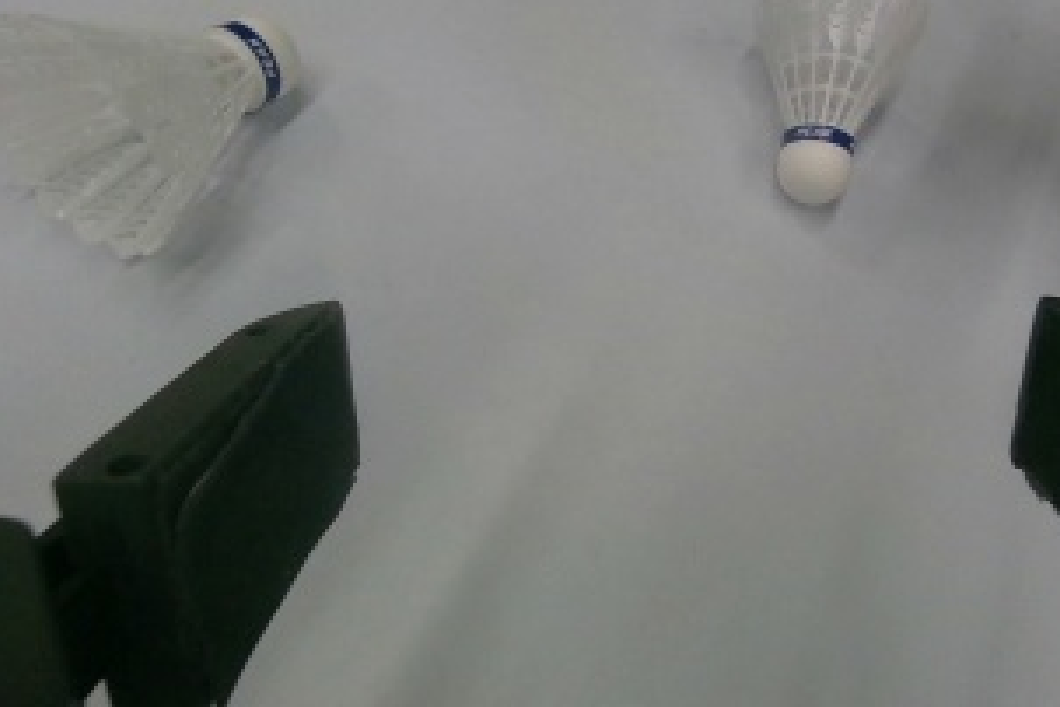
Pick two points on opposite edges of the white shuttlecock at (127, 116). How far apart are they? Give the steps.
True span ≈ 5.9 cm
Endpoints: (126, 257), (129, 33)
Span in pixels = √((129 - 126)² + (257 - 33)²) = 224 px
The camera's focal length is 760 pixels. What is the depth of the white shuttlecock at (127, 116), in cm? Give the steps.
Distance = focal length × true span / span in pixels = 760 × 5.9 / 224 = 20.0 cm
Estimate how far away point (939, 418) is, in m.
0.25
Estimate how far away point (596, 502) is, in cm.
20.7
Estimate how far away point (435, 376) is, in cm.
21.3
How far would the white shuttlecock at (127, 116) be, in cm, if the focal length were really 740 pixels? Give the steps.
Distance = focal length × true span / span in pixels = 740 × 5.9 / 224 = 19.5 cm
